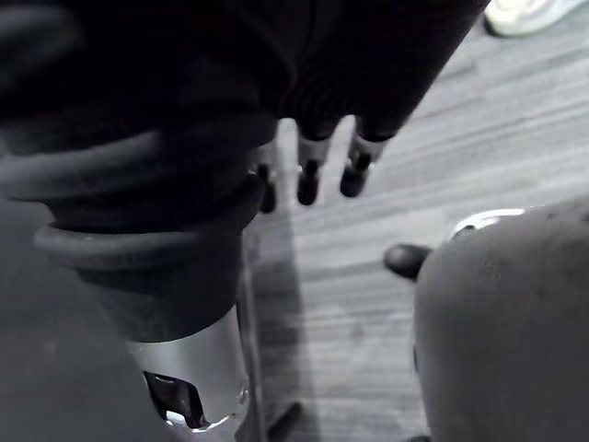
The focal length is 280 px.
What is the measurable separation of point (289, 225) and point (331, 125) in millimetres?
555

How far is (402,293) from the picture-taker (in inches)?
21.62

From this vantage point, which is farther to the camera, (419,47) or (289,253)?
(289,253)

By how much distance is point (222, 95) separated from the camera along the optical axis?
0.157 ft

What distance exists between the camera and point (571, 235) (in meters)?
0.097

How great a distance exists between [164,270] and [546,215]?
0.136 meters

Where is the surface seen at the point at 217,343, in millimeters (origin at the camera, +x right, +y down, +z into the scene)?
(-19, 30, 74)

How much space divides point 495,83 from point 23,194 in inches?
27.74

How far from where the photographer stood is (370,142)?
0.120 m

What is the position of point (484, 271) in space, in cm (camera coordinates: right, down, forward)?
(7.9, 1.5, 11.2)

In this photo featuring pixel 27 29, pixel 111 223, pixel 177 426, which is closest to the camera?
pixel 27 29

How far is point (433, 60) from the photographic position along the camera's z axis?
74mm

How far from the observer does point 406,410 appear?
1.736 feet

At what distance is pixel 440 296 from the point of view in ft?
0.400

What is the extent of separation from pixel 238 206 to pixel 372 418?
0.639 metres

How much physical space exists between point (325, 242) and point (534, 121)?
0.442 meters

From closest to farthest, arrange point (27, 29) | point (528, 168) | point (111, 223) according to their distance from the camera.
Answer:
point (27, 29) → point (111, 223) → point (528, 168)

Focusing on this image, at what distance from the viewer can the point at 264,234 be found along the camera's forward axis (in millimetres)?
679

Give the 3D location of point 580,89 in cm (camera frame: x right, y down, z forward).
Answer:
(51.5, -25.2, 47.3)

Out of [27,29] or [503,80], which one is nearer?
[27,29]

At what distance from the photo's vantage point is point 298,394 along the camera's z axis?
609 millimetres

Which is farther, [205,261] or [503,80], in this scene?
[503,80]

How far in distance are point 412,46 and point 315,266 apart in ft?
1.866
